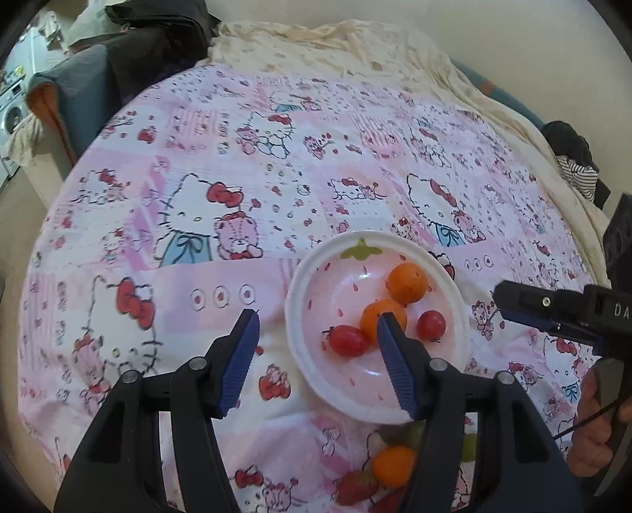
How do the spot at [318, 185] and the spot at [360, 59] compare, which is closer to the camera?
A. the spot at [360, 59]
B. the spot at [318, 185]
=> B. the spot at [318, 185]
What's the z-distance of the spot at [278, 449] from the camera?
A. 33 mm
B. 69 mm
C. 145 mm
D. 303 mm
=> C. 145 mm
Can you estimate how far the spot at [360, 59] is from the spot at [318, 185]?
A. 989 mm
B. 658 mm
C. 438 mm
D. 291 mm
=> A. 989 mm
distance from the spot at [270, 329] to the spot at [511, 193]?
A. 595 mm
B. 369 mm
=> A. 595 mm
